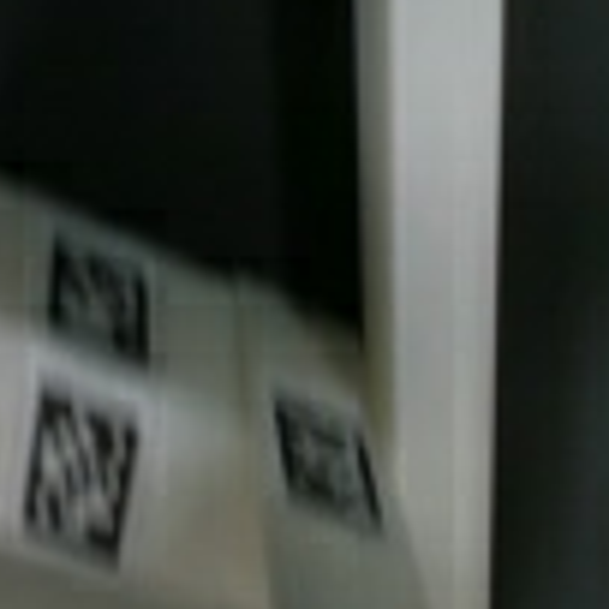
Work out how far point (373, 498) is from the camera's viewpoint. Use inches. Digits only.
7.3

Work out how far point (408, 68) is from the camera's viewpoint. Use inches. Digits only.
6.8

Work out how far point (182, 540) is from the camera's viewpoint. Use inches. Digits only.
7.2

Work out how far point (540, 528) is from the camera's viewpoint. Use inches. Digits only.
9.6

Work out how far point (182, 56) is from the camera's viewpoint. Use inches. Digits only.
7.8

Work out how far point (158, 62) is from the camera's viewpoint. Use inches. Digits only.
7.7

